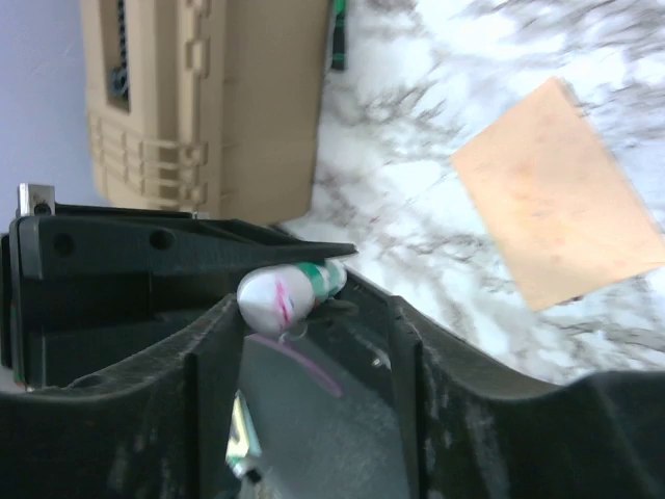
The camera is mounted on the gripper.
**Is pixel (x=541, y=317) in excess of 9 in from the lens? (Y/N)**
Y.

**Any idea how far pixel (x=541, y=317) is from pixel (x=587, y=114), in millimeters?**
168 mm.

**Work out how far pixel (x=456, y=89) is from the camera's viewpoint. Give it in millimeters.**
373 mm.

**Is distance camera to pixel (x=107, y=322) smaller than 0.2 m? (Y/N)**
Y.

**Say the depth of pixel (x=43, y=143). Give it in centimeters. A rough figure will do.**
57 cm.

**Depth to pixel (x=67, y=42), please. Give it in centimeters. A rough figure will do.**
55 cm.

